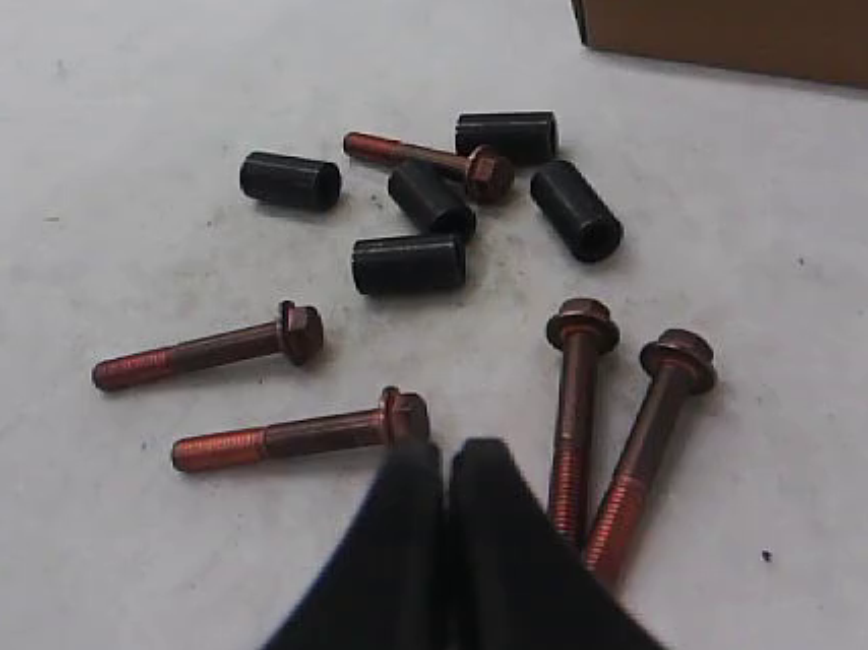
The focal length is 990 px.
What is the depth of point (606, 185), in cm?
32.8
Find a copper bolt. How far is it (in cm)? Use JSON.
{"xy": [399, 419], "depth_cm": 26.0}
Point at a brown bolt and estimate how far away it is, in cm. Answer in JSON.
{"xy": [295, 336], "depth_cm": 28.8}
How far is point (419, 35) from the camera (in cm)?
41.7
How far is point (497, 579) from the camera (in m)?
0.089
